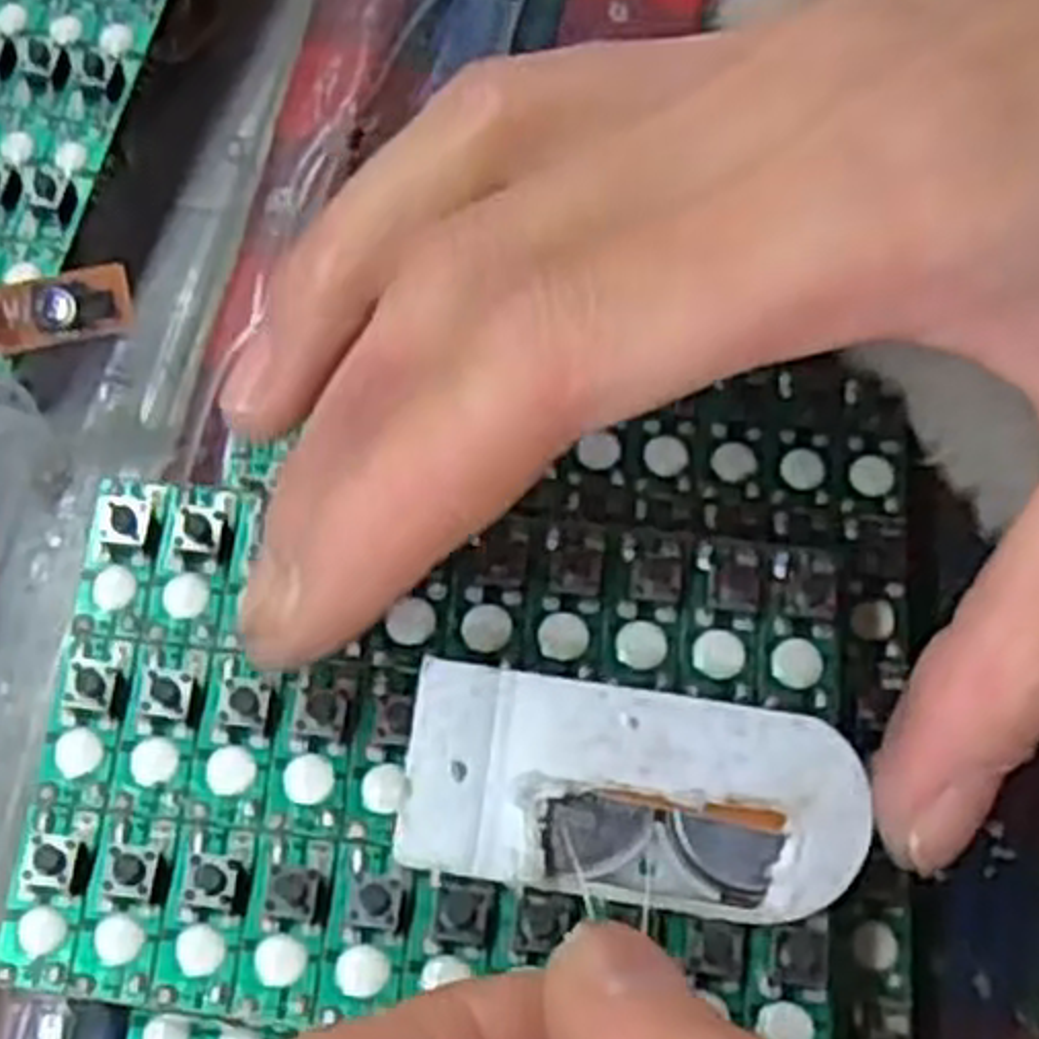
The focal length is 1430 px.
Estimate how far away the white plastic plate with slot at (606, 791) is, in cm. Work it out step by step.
Opposite edges: (405, 765), (873, 834)
True size: about 5.3 cm
Apparent size = sqrt((873 - 405)^2 + (834 - 765)^2) = 473 px
Distance from the camera = focal length * true size / apparent size = 1430 * 5.3 / 473 = 16.0 cm
